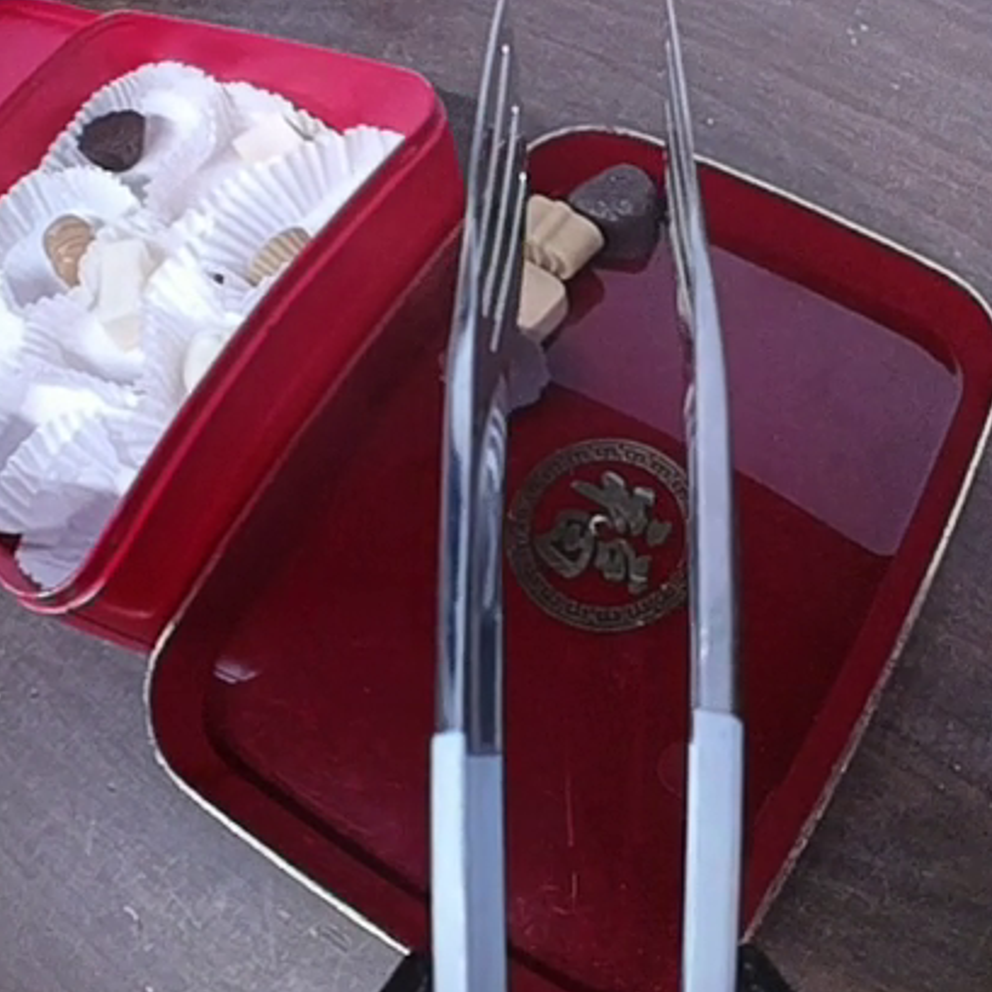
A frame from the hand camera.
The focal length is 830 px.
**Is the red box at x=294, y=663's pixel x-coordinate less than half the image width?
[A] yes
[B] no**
A

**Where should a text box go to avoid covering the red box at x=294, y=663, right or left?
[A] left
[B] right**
B

